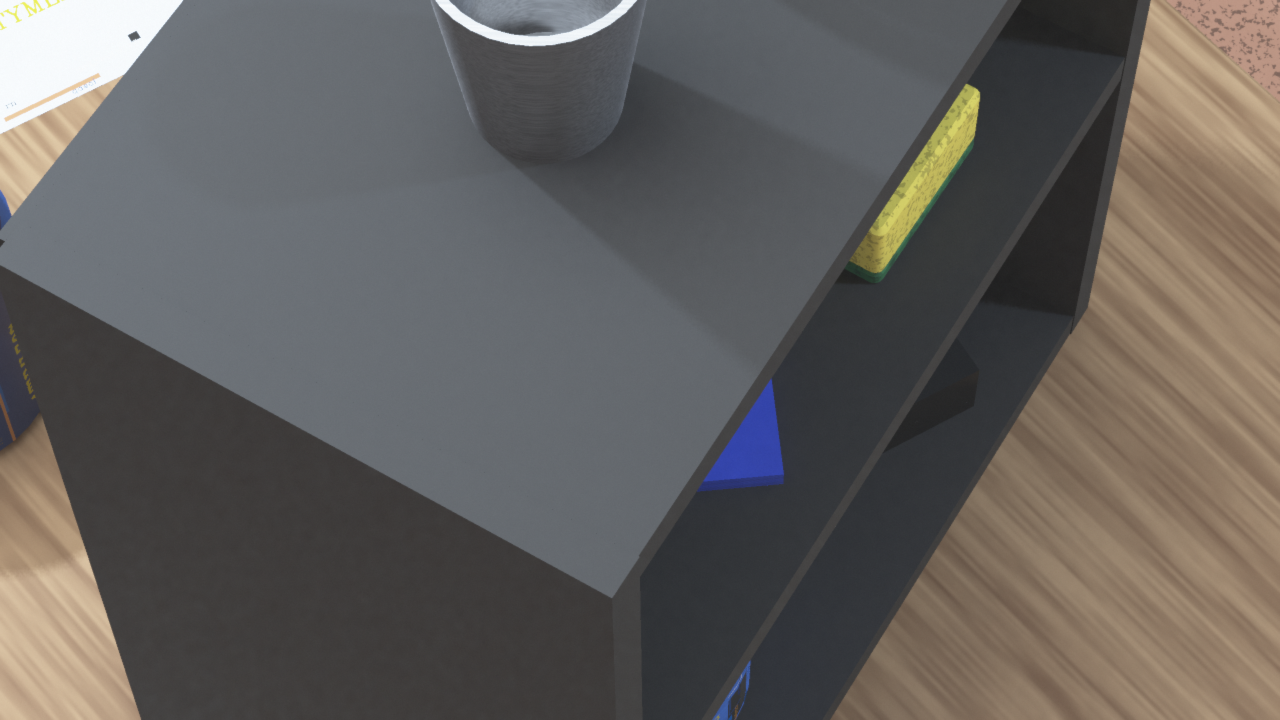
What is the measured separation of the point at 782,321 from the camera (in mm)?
1023

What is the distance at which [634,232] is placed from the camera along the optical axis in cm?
103.7

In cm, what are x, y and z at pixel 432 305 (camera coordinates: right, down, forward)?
(-5.9, -1.5, 102.6)

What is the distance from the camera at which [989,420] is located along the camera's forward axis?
4.696ft

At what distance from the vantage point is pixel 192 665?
1239 millimetres

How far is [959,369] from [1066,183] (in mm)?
86

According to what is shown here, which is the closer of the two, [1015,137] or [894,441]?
[1015,137]

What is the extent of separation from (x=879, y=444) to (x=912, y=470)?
0.672 ft

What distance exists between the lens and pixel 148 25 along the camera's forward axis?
5.055 feet

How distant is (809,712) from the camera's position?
1.372 meters

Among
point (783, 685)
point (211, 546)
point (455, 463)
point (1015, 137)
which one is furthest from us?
point (783, 685)

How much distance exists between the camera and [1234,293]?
147.5cm

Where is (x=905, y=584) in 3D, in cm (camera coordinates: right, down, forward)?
(10.2, 8.6, 139.7)

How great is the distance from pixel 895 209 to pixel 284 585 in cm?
25.0

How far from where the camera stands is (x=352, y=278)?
1030 millimetres

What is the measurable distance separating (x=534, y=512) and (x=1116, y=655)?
46.2cm

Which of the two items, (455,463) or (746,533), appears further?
(746,533)

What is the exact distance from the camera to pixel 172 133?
1054 mm

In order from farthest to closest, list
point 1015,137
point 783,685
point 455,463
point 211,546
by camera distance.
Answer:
point 783,685
point 1015,137
point 211,546
point 455,463

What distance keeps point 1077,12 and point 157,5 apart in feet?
1.467

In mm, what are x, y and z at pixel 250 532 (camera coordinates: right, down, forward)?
(-118, 52, 1098)

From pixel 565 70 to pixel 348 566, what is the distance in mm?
175

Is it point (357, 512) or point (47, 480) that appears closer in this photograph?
point (357, 512)
